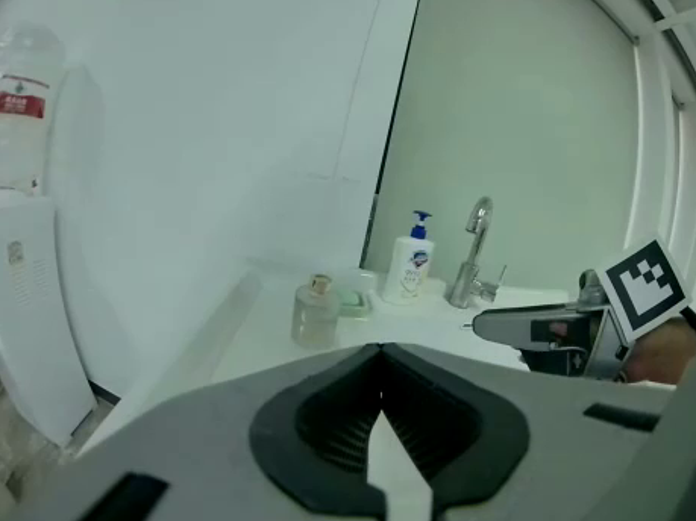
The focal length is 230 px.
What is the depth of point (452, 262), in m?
0.732
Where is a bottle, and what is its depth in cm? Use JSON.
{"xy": [411, 252], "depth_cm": 44.7}
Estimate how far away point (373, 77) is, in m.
0.459
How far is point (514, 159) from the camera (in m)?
0.718
